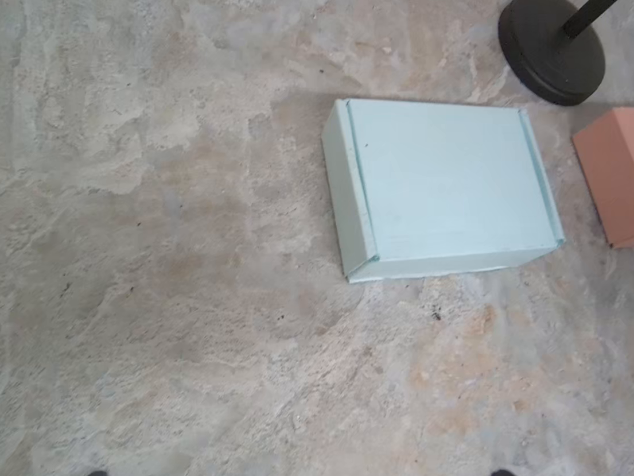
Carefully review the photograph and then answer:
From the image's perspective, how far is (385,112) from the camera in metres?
0.267

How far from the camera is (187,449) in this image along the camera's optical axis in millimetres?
202

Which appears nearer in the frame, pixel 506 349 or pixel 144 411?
pixel 144 411

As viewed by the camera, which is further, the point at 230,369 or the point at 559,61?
the point at 559,61

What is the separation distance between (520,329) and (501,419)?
0.216 feet

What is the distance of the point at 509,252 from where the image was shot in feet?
0.891

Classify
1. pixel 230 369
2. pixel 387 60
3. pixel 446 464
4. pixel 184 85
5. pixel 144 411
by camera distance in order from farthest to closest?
pixel 387 60, pixel 184 85, pixel 446 464, pixel 230 369, pixel 144 411

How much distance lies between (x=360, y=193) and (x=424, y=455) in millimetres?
163

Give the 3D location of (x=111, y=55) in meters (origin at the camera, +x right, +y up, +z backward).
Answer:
(-0.139, 0.113, -0.262)

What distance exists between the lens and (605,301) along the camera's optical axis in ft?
1.102

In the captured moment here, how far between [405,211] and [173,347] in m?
0.161

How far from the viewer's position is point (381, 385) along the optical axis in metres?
0.249

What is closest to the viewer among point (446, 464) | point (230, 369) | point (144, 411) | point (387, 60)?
point (144, 411)

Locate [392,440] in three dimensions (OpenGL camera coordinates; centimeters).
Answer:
(4.8, -12.2, -24.0)

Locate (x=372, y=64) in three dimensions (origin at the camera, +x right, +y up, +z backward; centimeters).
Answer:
(4.4, 13.3, -33.4)

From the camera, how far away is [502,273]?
0.310 meters

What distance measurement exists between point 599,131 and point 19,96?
446 mm

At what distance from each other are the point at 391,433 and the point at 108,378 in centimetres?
17.3

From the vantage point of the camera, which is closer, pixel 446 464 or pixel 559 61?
pixel 446 464

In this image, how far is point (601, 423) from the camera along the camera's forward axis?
0.295 metres

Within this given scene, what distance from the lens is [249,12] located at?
0.310 m

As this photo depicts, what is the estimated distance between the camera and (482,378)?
0.275 m

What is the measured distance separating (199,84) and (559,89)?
1.066 ft
